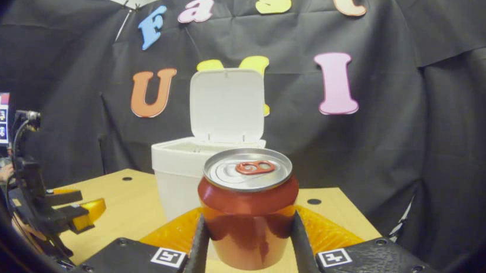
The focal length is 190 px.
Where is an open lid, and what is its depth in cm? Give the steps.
Position in the image: (227, 106)
Opposite edges: (190, 107), (264, 104)
Apparent size = √((264 − 190)² + (107 − 104)²) = 74 px
Real size ≈ 19.0 cm
Depth = focal length × real size / apparent size = 190 × 19.0 / 74 = 48.8 cm
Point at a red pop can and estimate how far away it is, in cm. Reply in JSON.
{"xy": [248, 200], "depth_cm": 9.1}
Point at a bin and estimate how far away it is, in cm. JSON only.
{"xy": [178, 171], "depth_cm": 27.8}
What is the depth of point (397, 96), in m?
0.638
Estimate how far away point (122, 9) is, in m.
0.906
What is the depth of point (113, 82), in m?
0.936
